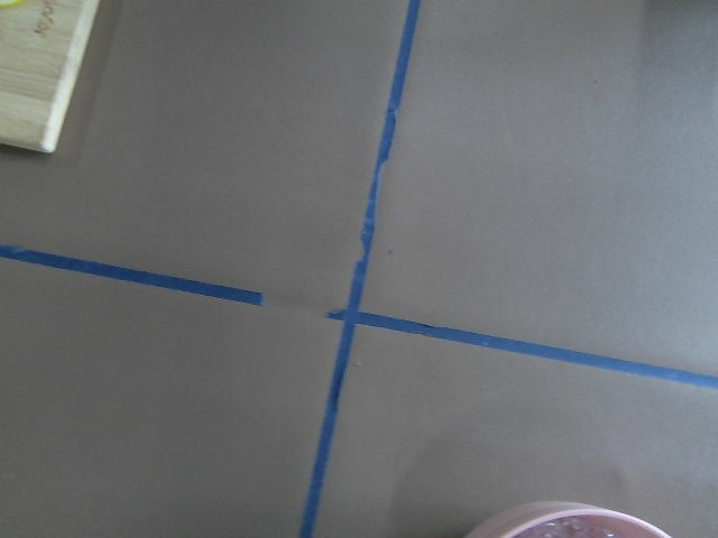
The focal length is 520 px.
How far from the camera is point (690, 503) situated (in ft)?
1.426

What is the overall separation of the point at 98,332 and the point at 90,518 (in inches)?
5.42

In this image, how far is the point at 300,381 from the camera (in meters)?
0.410

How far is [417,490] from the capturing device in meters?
0.411

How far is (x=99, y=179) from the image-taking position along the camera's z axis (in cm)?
40.8

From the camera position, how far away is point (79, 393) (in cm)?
39.2

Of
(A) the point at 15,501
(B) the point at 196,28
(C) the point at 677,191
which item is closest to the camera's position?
(A) the point at 15,501

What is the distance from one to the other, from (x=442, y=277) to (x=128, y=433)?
273 mm

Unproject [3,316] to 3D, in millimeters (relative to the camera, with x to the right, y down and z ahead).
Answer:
(-270, 37, 391)

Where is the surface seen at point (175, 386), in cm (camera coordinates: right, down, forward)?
(-14.2, 9.2, 39.9)

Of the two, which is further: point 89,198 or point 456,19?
point 456,19

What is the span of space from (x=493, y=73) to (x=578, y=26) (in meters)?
0.094

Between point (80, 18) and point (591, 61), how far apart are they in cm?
42.9

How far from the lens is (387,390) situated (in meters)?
0.416

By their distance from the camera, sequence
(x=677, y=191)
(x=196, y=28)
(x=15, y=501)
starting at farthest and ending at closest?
(x=677, y=191)
(x=196, y=28)
(x=15, y=501)

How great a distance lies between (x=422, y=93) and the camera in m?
0.443

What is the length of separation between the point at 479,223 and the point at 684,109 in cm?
22.3

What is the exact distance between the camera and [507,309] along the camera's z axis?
433mm

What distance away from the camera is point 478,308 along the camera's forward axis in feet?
1.413

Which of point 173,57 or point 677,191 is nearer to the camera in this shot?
point 173,57

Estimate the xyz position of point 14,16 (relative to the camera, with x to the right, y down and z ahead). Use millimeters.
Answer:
(-267, -194, 397)

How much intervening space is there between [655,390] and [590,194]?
0.177m
